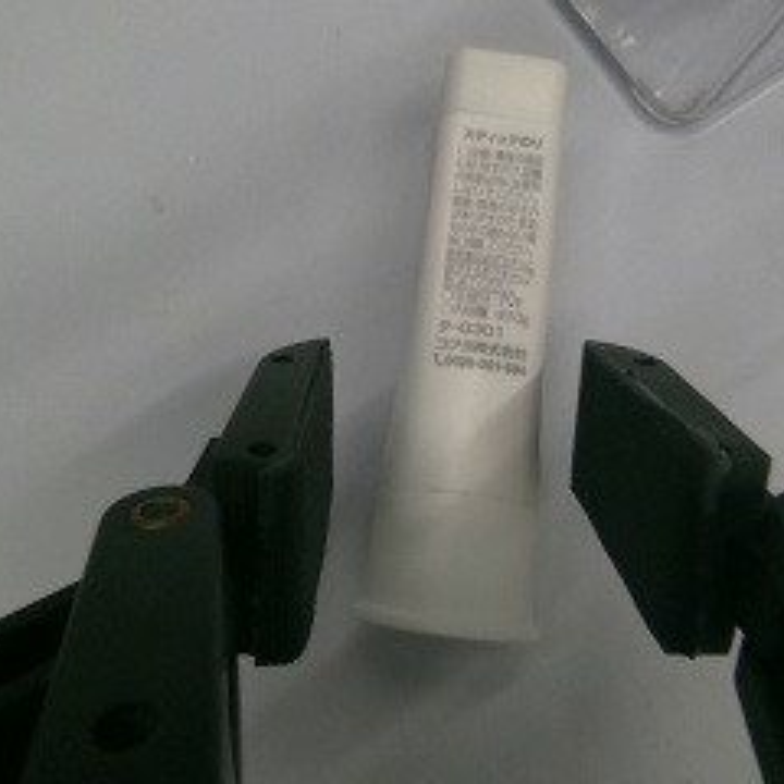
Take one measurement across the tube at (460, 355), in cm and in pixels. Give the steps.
Real span ≈ 8.6 cm
Edges: (446, 635), (477, 51)
Span in pixels = sqrt((477 - 446)^2 + (635 - 51)^2) = 585 px
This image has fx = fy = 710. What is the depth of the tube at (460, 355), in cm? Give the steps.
Depth = focal length * real span / span in pixels = 710 * 8.6 / 585 = 10.4 cm
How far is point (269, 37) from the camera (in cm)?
13.2
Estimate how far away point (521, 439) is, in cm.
9.8
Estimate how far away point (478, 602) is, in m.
0.093
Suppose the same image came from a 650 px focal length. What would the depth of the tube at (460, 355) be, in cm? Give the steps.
Depth = focal length * real span / span in pixels = 650 * 8.6 / 585 = 9.6 cm
